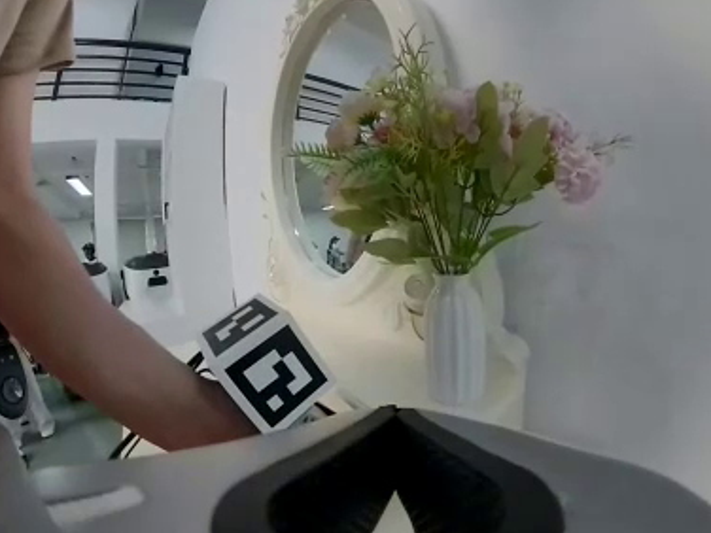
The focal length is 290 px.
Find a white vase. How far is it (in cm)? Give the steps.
Location: (454, 305)
Edges: (426, 341), (485, 341)
Span in pixels = 485 - 426 = 59 px
Real span ≈ 5.5 cm
Distance from the camera = focal length · real span / span in pixels = 290 · 5.5 / 59 = 27.0 cm
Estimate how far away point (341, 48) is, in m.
0.493
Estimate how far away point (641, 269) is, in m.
0.223
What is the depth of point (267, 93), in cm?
77.4
